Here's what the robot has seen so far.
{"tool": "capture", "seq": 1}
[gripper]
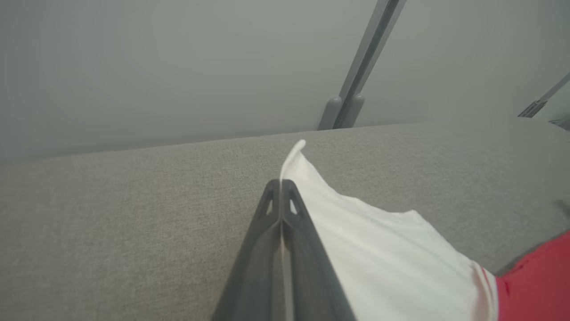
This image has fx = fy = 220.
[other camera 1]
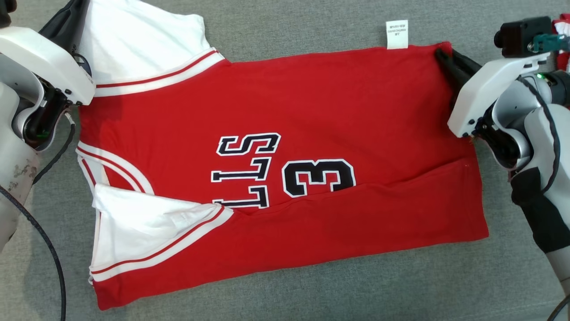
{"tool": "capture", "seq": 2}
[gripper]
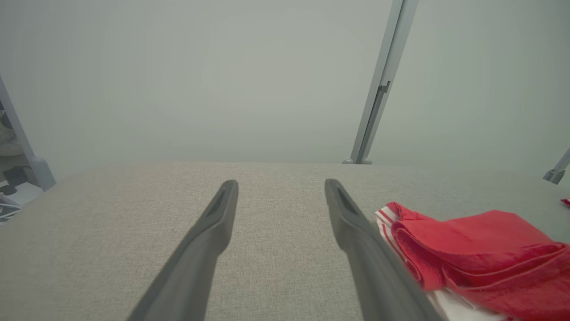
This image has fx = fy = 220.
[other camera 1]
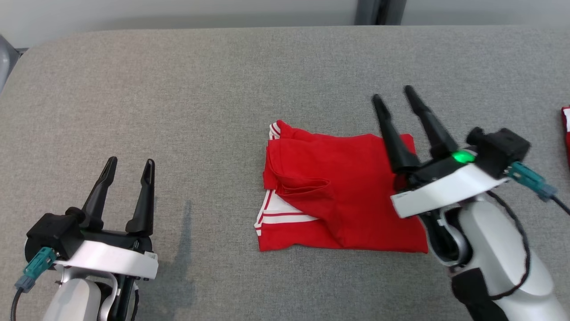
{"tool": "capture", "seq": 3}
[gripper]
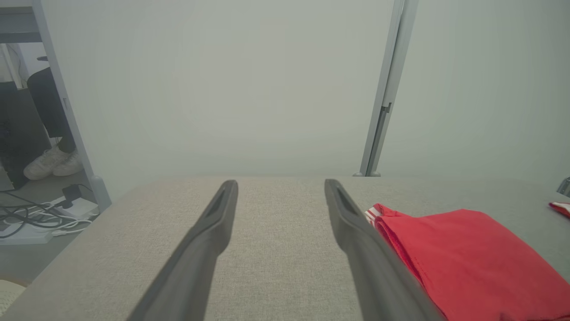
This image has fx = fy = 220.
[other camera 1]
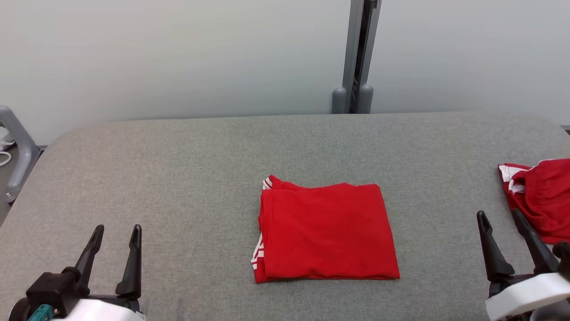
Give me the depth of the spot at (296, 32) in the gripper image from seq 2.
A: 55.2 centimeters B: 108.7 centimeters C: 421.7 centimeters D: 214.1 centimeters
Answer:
A
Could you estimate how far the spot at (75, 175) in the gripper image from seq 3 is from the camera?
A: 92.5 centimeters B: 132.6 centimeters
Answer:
B
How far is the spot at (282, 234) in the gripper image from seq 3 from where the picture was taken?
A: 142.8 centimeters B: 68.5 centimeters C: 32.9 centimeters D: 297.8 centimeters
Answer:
C
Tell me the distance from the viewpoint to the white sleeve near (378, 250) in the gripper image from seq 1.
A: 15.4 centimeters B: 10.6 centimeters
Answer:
A
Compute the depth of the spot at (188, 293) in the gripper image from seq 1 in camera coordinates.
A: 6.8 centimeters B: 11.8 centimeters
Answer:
B
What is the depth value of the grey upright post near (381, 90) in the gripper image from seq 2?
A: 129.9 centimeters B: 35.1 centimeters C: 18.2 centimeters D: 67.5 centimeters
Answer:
D
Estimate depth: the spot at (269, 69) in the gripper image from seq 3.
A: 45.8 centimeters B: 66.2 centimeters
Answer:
B
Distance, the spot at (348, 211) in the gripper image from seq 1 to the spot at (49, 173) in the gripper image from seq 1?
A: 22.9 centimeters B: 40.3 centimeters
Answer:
A
